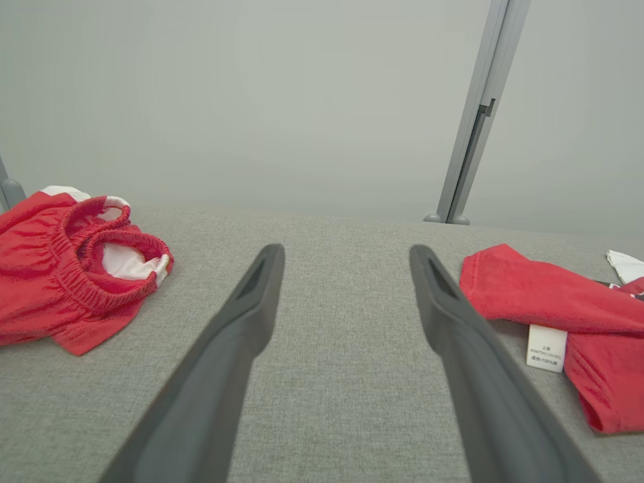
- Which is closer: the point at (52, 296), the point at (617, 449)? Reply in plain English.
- Measured from the camera, the closer of the point at (52, 296) and the point at (617, 449) is the point at (617, 449).
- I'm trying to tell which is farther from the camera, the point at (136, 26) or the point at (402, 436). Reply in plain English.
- Ranking the point at (136, 26) and the point at (402, 436) by depth, the farther comes out as the point at (136, 26).
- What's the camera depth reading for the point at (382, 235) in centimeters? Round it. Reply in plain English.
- The point at (382, 235) lies at roughly 40 centimetres from the camera.
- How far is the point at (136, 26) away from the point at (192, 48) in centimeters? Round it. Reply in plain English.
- As the crow flies, the point at (136, 26) to the point at (192, 48) is 10 centimetres.
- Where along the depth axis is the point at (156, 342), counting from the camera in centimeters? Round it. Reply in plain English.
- In camera coordinates, the point at (156, 342) has a depth of 25 centimetres.
